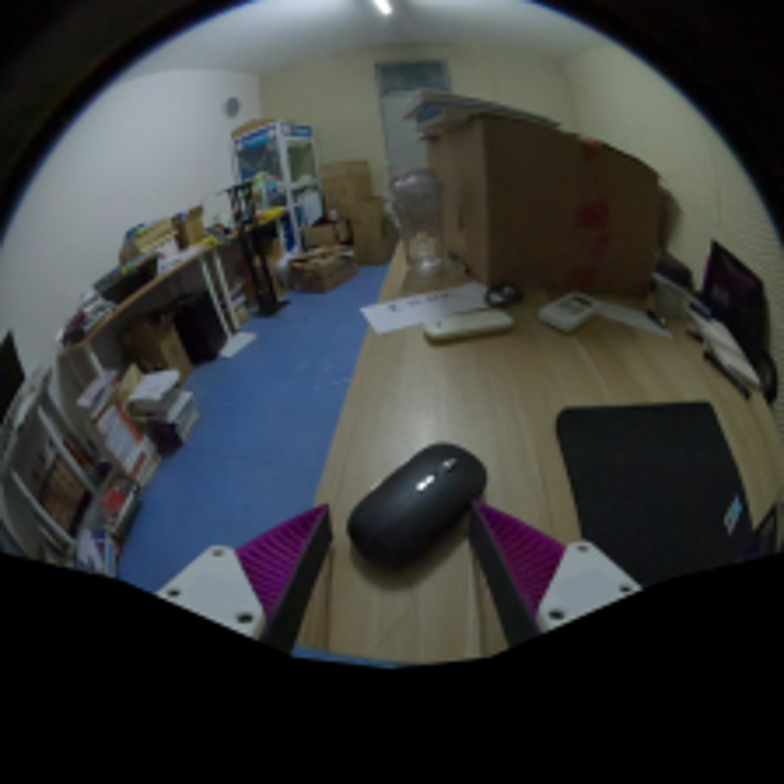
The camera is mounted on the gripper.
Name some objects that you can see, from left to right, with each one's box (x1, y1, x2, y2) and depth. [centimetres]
1. large brown cardboard box: [122, 312, 192, 385], 146.1 cm
2. white paper sheet: [130, 371, 178, 402], 115.5 cm
3. small cardboard box: [175, 206, 203, 248], 165.1 cm
4. small cardboard box: [290, 252, 357, 294], 246.5 cm
5. small cardboard box: [304, 220, 350, 248], 282.3 cm
6. large brown cardboard box: [318, 161, 371, 220], 261.2 cm
7. black computer mouse: [346, 444, 486, 567], 16.3 cm
8. large brown cardboard box: [350, 196, 399, 266], 281.7 cm
9. white paper sheet: [360, 284, 486, 332], 43.9 cm
10. clear glass pitcher: [392, 168, 444, 276], 45.4 cm
11. white remote control: [424, 308, 514, 343], 37.7 cm
12. large brown cardboard box: [427, 116, 658, 298], 37.5 cm
13. white remote control: [539, 294, 595, 332], 37.6 cm
14. white paper sheet: [592, 298, 672, 336], 41.5 cm

